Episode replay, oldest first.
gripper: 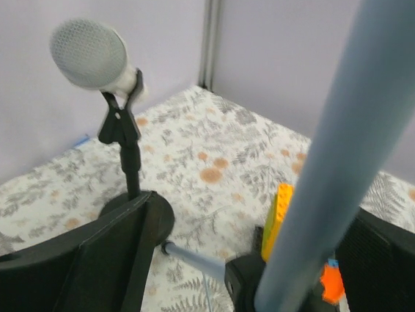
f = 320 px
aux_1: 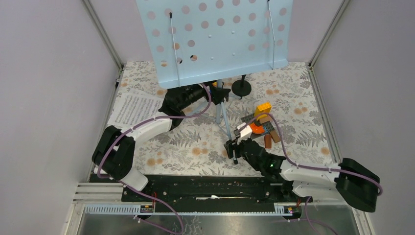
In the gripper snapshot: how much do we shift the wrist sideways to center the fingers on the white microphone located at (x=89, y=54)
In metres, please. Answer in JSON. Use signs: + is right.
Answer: {"right_m": -0.103}
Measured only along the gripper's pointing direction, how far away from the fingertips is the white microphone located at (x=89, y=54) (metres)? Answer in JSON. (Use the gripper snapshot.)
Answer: {"value_m": 0.105}
